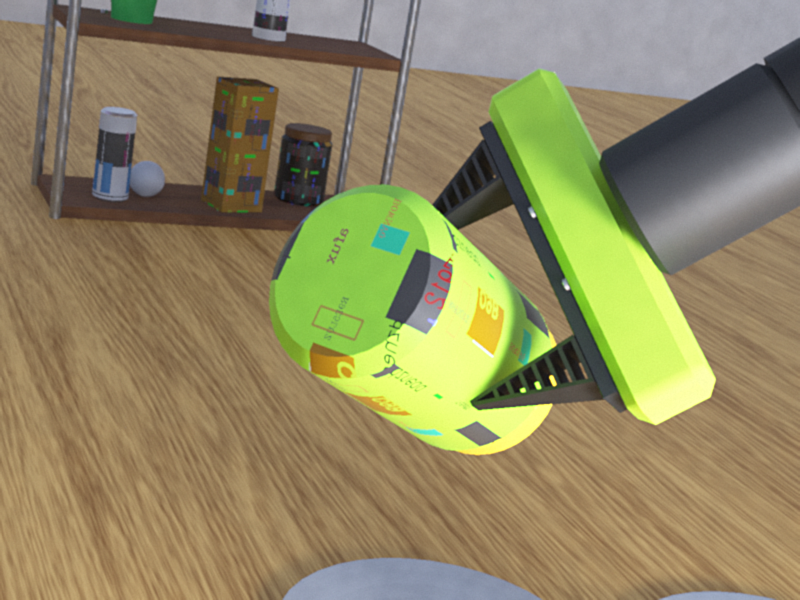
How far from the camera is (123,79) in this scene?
10.377 ft

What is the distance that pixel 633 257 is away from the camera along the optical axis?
0.483m

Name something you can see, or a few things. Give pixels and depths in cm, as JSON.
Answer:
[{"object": "jar", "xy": [406, 317], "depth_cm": 45.7}]

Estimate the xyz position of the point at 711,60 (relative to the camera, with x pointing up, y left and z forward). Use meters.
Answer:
(0.836, -1.087, 4.707)

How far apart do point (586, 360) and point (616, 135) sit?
3220 millimetres

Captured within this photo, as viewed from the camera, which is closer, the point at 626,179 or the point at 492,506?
the point at 626,179

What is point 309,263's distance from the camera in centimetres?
48.3

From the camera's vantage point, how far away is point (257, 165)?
206.4cm

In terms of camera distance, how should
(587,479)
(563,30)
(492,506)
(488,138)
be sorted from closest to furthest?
(488,138)
(492,506)
(587,479)
(563,30)

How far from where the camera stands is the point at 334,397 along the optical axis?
4.756 ft

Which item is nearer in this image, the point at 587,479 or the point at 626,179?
the point at 626,179

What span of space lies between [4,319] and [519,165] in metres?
1.105

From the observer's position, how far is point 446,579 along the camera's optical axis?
1076mm

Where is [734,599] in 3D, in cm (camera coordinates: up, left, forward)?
(-24.7, -27.6, 111.2)

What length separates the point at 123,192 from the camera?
2.006 meters

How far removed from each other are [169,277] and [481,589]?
0.821m

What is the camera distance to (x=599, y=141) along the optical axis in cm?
347.5

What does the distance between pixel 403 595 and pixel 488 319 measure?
0.607 m
